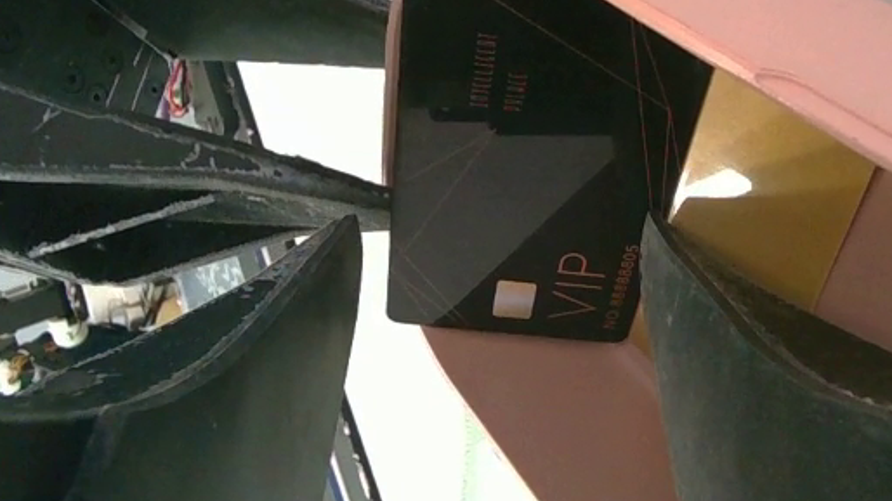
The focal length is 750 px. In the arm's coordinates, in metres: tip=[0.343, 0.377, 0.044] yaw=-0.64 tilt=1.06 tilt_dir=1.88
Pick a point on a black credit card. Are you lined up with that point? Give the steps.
Black credit card: at (512, 151)
Where the gripper would land if lowered straight down: (499, 234)
Gap right in the picture ≈ 0.006 m
Gap up in the picture ≈ 0.019 m
Picture right, in the arm's axes = (cos(yaw), sin(yaw)) = (cos(-0.64), sin(-0.64)) = (0.802, -0.597)
Picture up, in the arm's axes = (-sin(yaw), cos(yaw)) = (0.597, 0.802)
Move = gap right · picture right + gap up · picture up = 0.006 · (0.802, -0.597) + 0.019 · (0.597, 0.802) = (0.016, 0.012) m
New position = tip + move = (0.343, 0.377) + (0.016, 0.012) = (0.359, 0.389) m
Distance to move = √(0.016² + 0.012²) = 0.02000 m
Lined up (within 0.02 m)? 0.02000 ≥ 0.02, so no
